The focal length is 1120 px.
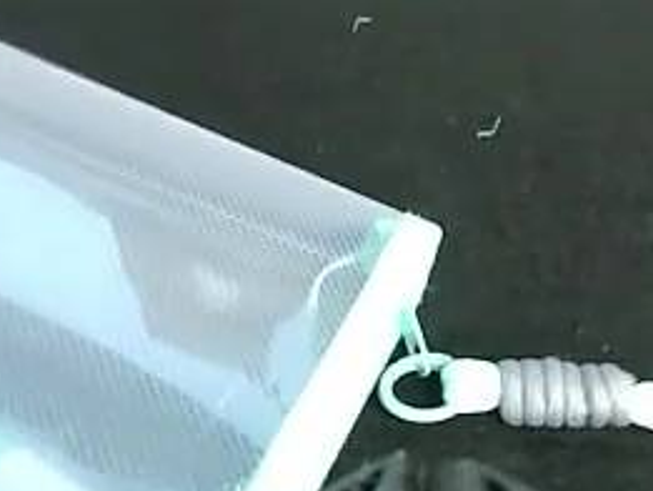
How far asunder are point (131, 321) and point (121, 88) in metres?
0.069

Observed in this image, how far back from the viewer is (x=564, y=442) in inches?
11.06

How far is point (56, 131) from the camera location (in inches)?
12.47

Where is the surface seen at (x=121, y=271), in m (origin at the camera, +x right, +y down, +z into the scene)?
(-0.051, 0.007, 0.298)

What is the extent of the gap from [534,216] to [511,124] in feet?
0.110

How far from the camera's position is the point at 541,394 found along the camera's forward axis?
0.281 meters

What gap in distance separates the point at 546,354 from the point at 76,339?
117 mm

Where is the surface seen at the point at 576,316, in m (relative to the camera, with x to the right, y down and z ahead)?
(0.066, 0.019, 0.295)

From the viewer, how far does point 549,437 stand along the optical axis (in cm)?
28.1

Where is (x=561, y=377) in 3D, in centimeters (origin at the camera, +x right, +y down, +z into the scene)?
(6.0, 3.4, 28.4)

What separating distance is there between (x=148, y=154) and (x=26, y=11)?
54 millimetres

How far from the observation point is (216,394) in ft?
0.921

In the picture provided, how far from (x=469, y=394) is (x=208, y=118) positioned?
0.104m

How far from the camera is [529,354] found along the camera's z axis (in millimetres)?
288

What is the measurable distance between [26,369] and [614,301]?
150 millimetres

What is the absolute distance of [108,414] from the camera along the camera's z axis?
27.5cm

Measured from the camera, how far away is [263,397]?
281 millimetres

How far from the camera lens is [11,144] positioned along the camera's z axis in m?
0.315
